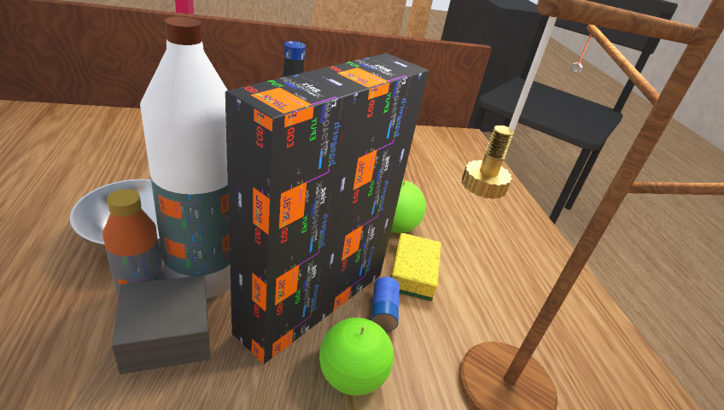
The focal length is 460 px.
For this image, determine the depth of the sponge at 417,266.
A. 0.331 m
B. 1.129 m
C. 0.611 m
D. 2.086 m
C

Along the viewing direction, how far away is the bottle at 131,241?
A. 0.311 m
B. 1.068 m
C. 0.708 m
D. 0.470 m
D

I'd like to know which is nearer the camera: the battery at 386,303 or the spot at 172,150.
A. the spot at 172,150
B. the battery at 386,303
A

Order the spot at 575,27 and the spot at 332,337 by distance to the camera: which is closest?
A. the spot at 575,27
B. the spot at 332,337
B

What distance separates the spot at 400,96 from the camera?
A. 0.275 m
B. 0.443 m
B

